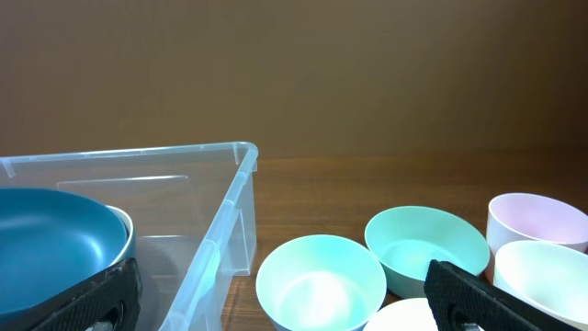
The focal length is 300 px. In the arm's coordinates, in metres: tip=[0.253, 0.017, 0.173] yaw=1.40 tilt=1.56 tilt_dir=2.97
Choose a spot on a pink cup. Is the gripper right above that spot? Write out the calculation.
Pink cup: at (527, 216)
Going straight down, the gripper lands: below the image
Gap right in the image ~ 0.233 m
Gap up in the image ~ 0.184 m
Image right, in the arm's axes = (cos(yaw), sin(yaw)) = (cos(1.40), sin(1.40)) = (0.170, 0.985)
Image up, in the arm's axes = (-sin(yaw), cos(yaw)) = (-0.985, 0.170)
Move = gap right * image right + gap up * image up = 0.233 * (0.170, 0.985) + 0.184 * (-0.985, 0.170) = (-0.142, 0.261) m
Goal = tip + move = (0.253, 0.017) + (-0.142, 0.261) = (0.111, 0.278) m
Distance to move = sqrt((-0.142)**2 + 0.261**2) = 0.297 m
Lined up (within 0.02 m)? 0.297 >= 0.02, so no
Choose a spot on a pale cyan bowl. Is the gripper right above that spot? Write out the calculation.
Pale cyan bowl: at (417, 234)
Going straight down, the gripper lands: below the image
Gap right in the image ~ 0.138 m
Gap up in the image ~ 0.223 m
Image right, in the arm's axes = (cos(yaw), sin(yaw)) = (cos(1.40), sin(1.40)) = (0.170, 0.985)
Image up, in the arm's axes = (-sin(yaw), cos(yaw)) = (-0.985, 0.170)
Move = gap right * image right + gap up * image up = 0.138 * (0.170, 0.985) + 0.223 * (-0.985, 0.170) = (-0.196, 0.174) m
Goal = tip + move = (0.253, 0.017) + (-0.196, 0.174) = (0.057, 0.191) m
Distance to move = sqrt((-0.196)**2 + 0.174**2) = 0.262 m
Lined up (within 0.02 m)? 0.262 >= 0.02, so no
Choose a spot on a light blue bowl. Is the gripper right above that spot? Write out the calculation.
Light blue bowl: at (322, 279)
Going straight down, the gripper lands: below the image
Gap right in the image ~ 0.016 m
Gap up in the image ~ 0.171 m
Image right, in the arm's axes = (cos(yaw), sin(yaw)) = (cos(1.40), sin(1.40)) = (0.170, 0.985)
Image up, in the arm's axes = (-sin(yaw), cos(yaw)) = (-0.985, 0.170)
Move = gap right * image right + gap up * image up = 0.016 * (0.170, 0.985) + 0.171 * (-0.985, 0.170) = (-0.166, 0.045) m
Goal = tip + move = (0.253, 0.017) + (-0.166, 0.045) = (0.087, 0.062) m
Distance to move = sqrt((-0.166)**2 + 0.045**2) = 0.172 m
Lined up (within 0.02 m)? 0.172 >= 0.02, so no
